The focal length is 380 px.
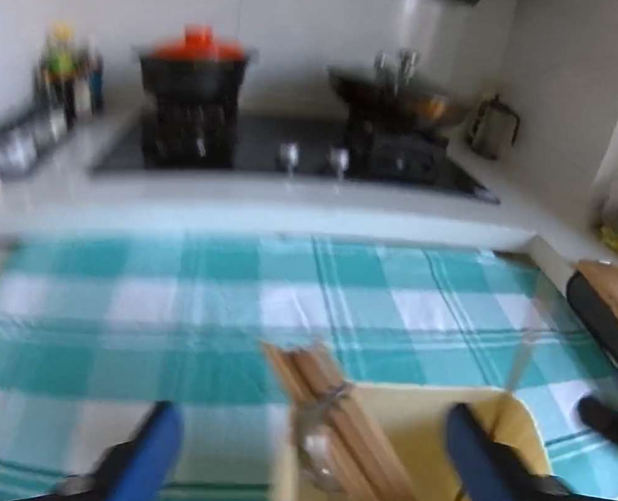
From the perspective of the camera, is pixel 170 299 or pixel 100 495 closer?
pixel 100 495

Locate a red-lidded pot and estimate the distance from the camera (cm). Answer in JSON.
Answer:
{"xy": [195, 61], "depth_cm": 60.6}

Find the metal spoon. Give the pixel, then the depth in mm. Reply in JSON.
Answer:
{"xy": [323, 461], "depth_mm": 184}

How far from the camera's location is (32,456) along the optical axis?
9.14 inches

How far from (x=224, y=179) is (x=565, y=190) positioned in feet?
2.616

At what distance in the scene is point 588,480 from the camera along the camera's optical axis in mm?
279

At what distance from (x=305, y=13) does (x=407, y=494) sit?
1.046m

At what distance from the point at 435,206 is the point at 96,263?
0.536m

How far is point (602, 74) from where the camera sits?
0.641 meters

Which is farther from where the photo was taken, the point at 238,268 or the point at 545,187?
the point at 545,187

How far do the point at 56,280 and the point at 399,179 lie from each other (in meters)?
0.589

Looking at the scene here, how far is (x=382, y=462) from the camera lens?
0.192m

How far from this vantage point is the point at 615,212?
67.4 cm

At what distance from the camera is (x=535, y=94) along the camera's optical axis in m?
0.882

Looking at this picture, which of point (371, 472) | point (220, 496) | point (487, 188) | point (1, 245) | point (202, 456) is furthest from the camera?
point (487, 188)

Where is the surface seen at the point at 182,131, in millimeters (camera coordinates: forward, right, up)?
(688, -240, 235)

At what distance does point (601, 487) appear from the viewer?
27.0cm

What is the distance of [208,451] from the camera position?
28.1 centimetres

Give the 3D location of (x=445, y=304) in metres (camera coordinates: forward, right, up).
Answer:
(0.497, 0.187, -0.071)
